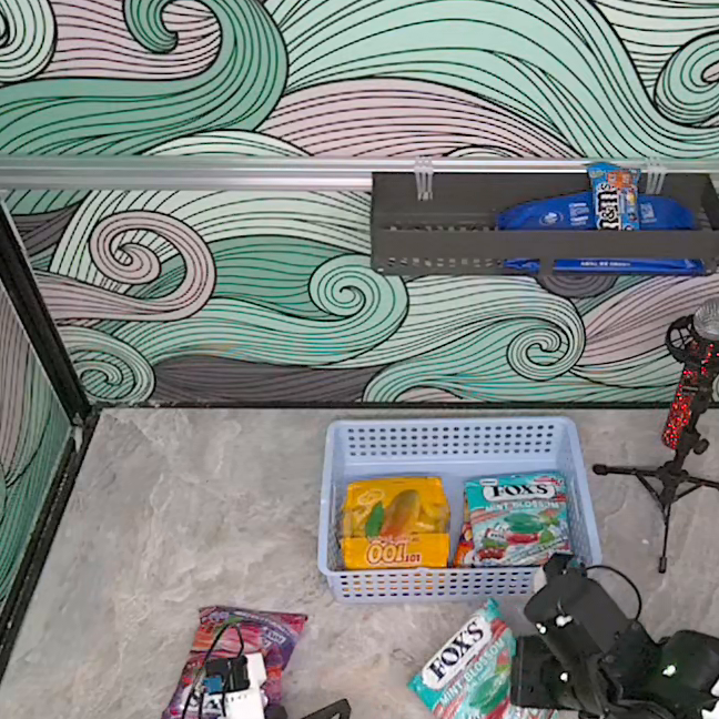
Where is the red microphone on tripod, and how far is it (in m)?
(711, 341), 0.962 m
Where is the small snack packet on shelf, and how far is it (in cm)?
(616, 186), 92.5 cm
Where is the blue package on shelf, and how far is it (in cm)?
(657, 212), 93.9 cm
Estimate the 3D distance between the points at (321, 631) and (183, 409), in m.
0.46
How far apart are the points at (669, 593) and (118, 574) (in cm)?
71.1
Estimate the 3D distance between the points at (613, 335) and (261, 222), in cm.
52.3
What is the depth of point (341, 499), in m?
1.06
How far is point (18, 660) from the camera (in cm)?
96.4
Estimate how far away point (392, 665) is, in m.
0.96
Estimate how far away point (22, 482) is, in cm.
112.8
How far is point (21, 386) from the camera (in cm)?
112.0
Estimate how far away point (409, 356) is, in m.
1.21
